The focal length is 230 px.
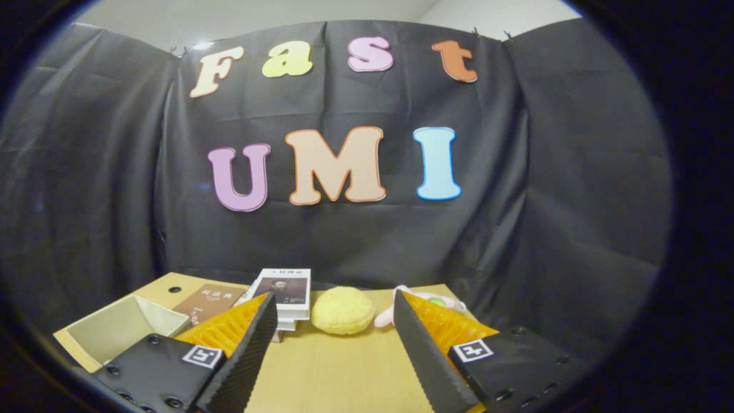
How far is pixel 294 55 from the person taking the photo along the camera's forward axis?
785 millimetres

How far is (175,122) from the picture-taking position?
31.05 inches

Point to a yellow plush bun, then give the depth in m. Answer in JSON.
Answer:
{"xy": [342, 311], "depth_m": 0.504}

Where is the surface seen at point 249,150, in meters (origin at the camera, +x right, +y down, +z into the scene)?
(-0.465, -0.260, 0.832)

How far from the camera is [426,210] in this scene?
858 millimetres

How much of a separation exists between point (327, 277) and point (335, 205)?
34.3 cm

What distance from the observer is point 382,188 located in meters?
0.86

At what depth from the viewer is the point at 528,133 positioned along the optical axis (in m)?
0.78

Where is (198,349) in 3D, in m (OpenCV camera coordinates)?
(-0.062, 0.065, 0.056)

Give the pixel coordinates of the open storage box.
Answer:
(118, 329)

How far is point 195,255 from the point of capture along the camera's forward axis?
86.9cm

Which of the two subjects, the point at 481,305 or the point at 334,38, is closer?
the point at 334,38

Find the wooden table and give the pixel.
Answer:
[331,384]

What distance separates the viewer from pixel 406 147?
33.09 inches

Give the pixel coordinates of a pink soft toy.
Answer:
[388, 314]

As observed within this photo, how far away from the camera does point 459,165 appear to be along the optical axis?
838mm

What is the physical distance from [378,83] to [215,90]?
29.08 inches

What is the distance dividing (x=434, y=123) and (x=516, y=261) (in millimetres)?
733

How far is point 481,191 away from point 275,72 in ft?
3.31
